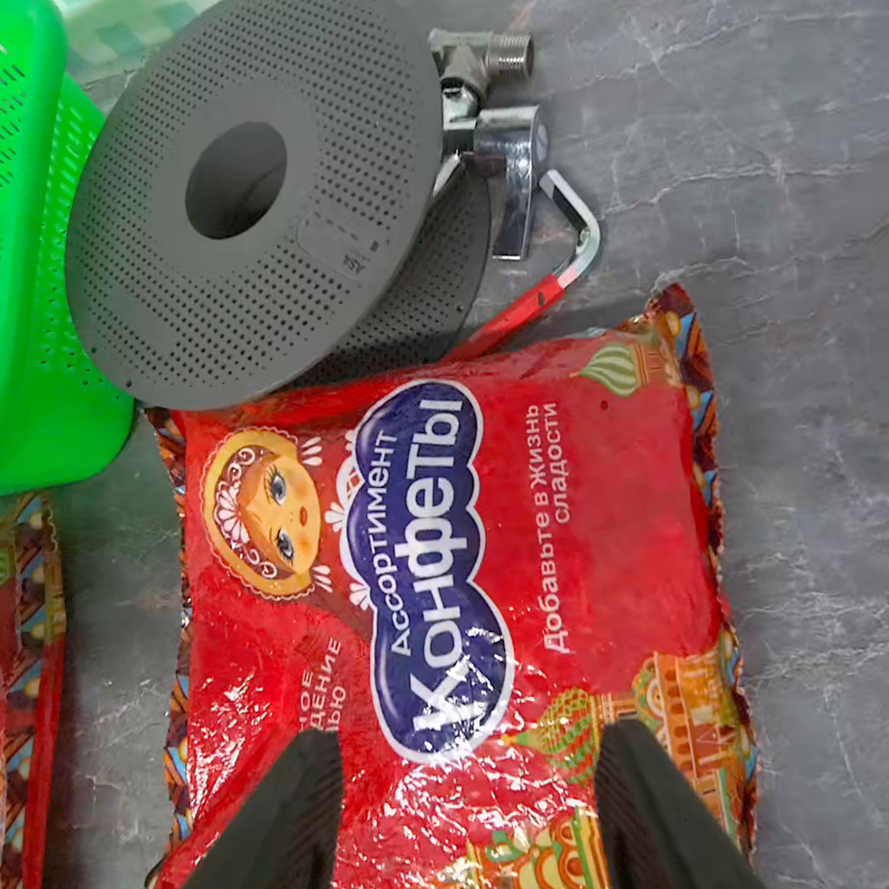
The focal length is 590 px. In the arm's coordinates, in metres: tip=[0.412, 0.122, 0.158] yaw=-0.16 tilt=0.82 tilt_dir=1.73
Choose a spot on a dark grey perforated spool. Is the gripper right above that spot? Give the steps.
Dark grey perforated spool: pixel (257, 179)
Going straight down, the gripper lands at: (572, 711)
Gap right in the image ≈ -0.144 m
Gap up in the image ≈ 0.222 m
Image right, in the arm's axes = (cos(yaw), sin(yaw)) = (cos(-0.16), sin(-0.16)) = (0.987, -0.159)
Image up, in the arm's axes = (-sin(yaw), cos(yaw)) = (0.159, 0.987)
Move = gap right × image right + gap up × image up = -0.144 × (0.987, -0.159) + 0.222 × (0.159, 0.987) = (-0.107, 0.242) m
Goal = tip + move = (0.412, 0.122) + (-0.107, 0.242) = (0.305, 0.364) m
Length of the move = √((-0.107)² + 0.242²) = 0.265 m
Lined up (within 0.02 m)? 0.265 ≥ 0.02, so no
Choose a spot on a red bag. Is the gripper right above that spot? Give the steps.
Red bag: pixel (455, 531)
Going straight down, the gripper lands at: (572, 711)
Gap right in the image ≈ -0.036 m
Gap up in the image ≈ 0.053 m
Image right, in the arm's axes = (cos(yaw), sin(yaw)) = (cos(-0.16), sin(-0.16)) = (0.987, -0.159)
Image up, in the arm's axes = (-sin(yaw), cos(yaw)) = (0.159, 0.987)
Move = gap right × image right + gap up × image up = -0.036 × (0.987, -0.159) + 0.053 × (0.159, 0.987) = (-0.027, 0.058) m
Goal = tip + move = (0.412, 0.122) + (-0.027, 0.058) = (0.385, 0.180) m
Length of the move = √((-0.027)² + 0.058²) = 0.064 m
Lined up (within 0.02 m)? 0.064 ≥ 0.02, so no
